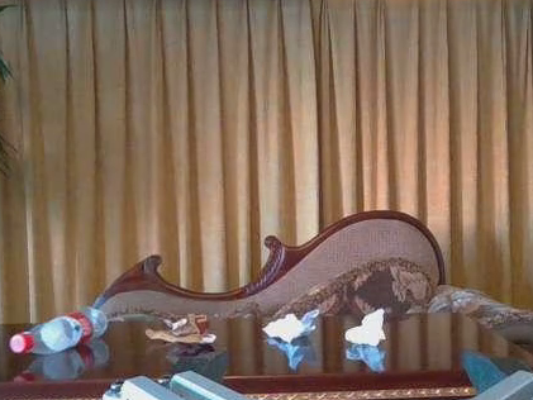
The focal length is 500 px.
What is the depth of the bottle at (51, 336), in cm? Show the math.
Actual size ≈ 12.1 cm
Opposite edges: (13, 350), (82, 325)
Apparent size = √((82 - 13)² + (350 - 325)²) = 73 px
Distance = focal length × actual size / apparent size = 500 × 12.1 / 73 = 82.9 cm
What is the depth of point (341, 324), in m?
1.02
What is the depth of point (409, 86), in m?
2.92
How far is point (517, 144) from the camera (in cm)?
294.9
